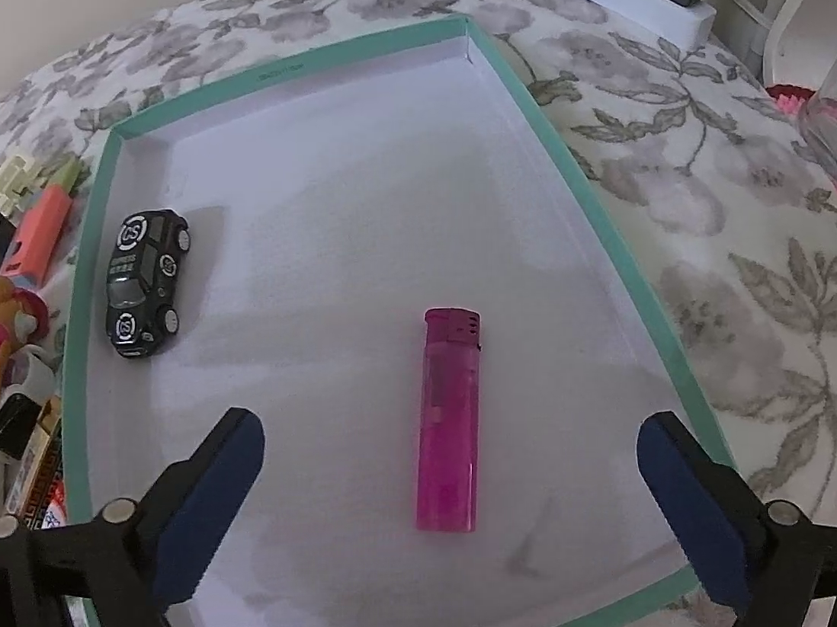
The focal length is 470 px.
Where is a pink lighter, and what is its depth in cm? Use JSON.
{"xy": [453, 330], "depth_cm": 17.0}
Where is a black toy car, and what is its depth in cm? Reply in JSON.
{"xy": [152, 240], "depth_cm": 18.3}
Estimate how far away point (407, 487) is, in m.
0.152
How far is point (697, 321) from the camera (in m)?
0.181
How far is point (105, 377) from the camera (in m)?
0.169
